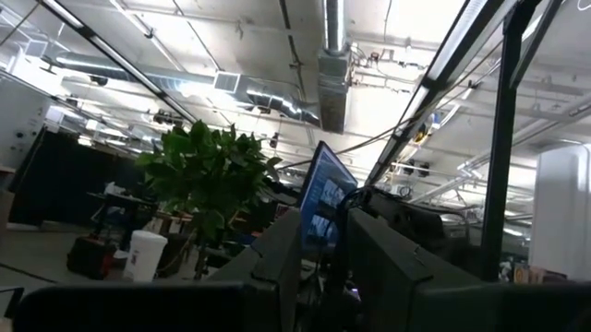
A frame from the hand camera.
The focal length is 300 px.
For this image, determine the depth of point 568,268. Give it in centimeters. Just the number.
313.5

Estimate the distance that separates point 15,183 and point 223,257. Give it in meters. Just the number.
5.265

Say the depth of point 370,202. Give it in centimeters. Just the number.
59.4

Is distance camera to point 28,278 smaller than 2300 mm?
no

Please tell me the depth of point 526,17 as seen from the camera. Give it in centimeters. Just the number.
86.3

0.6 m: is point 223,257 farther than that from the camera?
yes

